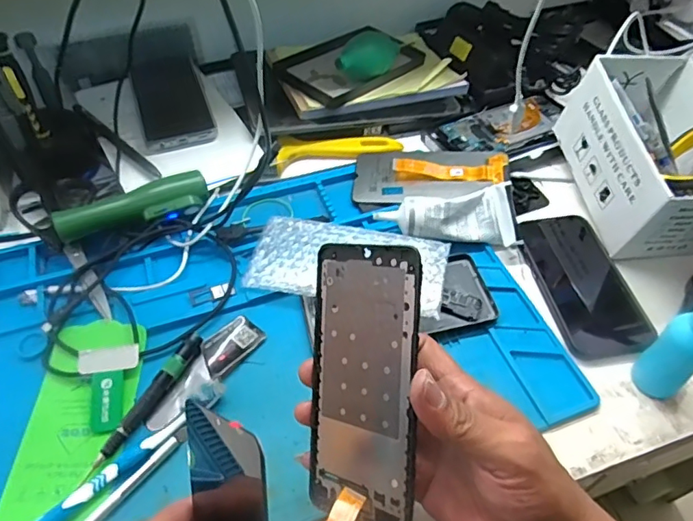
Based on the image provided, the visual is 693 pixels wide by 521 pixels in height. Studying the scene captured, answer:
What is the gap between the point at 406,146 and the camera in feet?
2.013

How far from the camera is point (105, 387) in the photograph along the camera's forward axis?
0.402m

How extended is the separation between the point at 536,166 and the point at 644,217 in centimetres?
15.8

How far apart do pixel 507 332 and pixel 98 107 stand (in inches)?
20.02

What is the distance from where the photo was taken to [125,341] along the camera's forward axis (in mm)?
420

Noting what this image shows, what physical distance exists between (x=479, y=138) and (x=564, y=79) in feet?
0.453

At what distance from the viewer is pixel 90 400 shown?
401mm

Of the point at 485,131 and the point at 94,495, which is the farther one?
the point at 485,131

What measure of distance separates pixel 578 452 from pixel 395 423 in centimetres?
18.4

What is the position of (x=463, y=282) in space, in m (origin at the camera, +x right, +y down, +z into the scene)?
(0.107, 0.020, 0.475)

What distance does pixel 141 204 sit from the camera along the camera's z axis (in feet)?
1.595

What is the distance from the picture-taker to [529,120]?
24.07 inches

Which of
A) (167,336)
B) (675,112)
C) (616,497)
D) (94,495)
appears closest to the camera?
(94,495)

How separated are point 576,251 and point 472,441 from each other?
36.3 cm

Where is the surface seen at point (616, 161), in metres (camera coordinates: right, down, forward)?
(0.251, -0.092, 0.485)

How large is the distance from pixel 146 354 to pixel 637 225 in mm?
432

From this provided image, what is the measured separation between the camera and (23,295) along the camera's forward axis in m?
0.457

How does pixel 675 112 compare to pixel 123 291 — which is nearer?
pixel 123 291

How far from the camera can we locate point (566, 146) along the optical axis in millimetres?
564

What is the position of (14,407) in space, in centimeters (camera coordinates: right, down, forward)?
(-25.6, 11.3, 40.1)

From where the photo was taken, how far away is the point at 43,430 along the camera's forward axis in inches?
15.31

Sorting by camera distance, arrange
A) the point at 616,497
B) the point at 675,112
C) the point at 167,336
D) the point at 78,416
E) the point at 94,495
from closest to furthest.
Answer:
the point at 94,495 → the point at 78,416 → the point at 167,336 → the point at 675,112 → the point at 616,497

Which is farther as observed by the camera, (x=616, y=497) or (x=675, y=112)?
(x=616, y=497)
